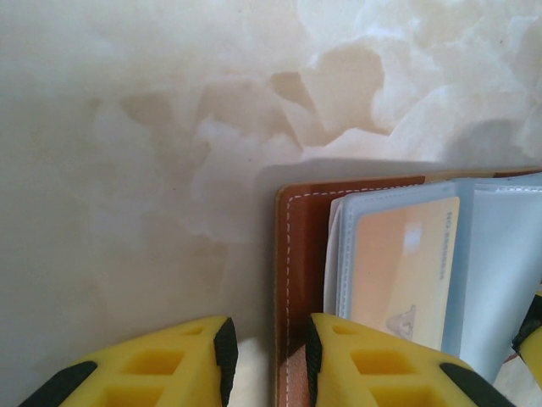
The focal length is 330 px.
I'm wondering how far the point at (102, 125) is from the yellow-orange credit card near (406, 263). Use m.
~0.091 m
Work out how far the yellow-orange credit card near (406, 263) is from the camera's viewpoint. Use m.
Close to 0.103 m.
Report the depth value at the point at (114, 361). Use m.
0.064 m.
